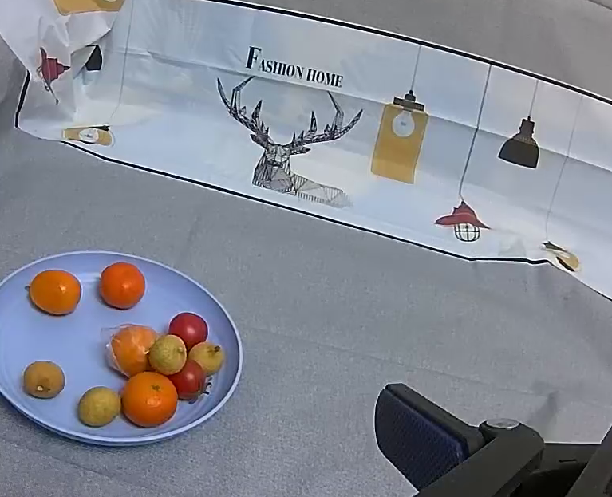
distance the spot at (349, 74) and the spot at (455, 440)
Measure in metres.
0.690
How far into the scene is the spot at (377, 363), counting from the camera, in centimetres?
50.1
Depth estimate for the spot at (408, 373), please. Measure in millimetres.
501
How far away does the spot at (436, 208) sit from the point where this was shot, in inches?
29.5
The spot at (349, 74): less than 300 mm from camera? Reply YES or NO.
NO
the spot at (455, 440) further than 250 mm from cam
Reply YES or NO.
NO
